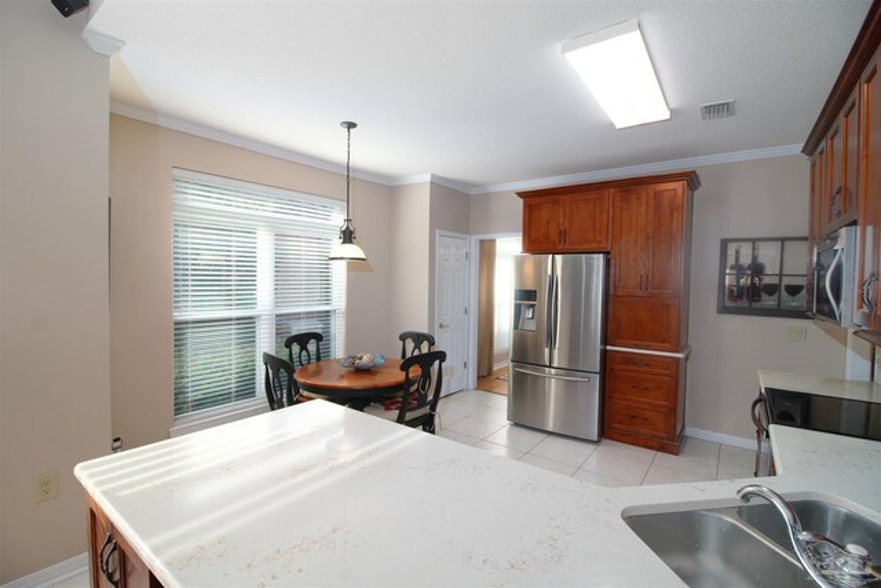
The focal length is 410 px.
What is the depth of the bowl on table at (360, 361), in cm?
331.2
